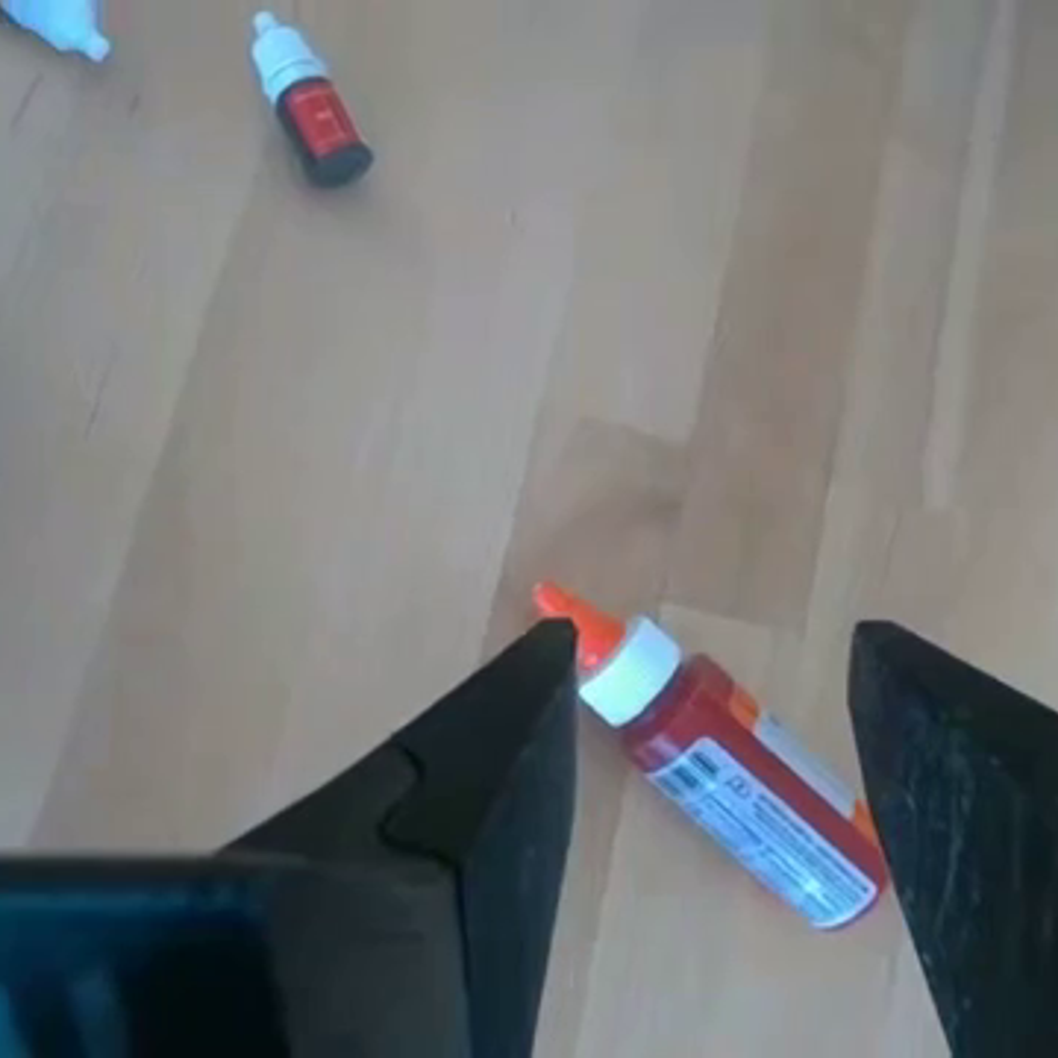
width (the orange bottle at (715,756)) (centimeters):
3
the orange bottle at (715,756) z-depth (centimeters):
24
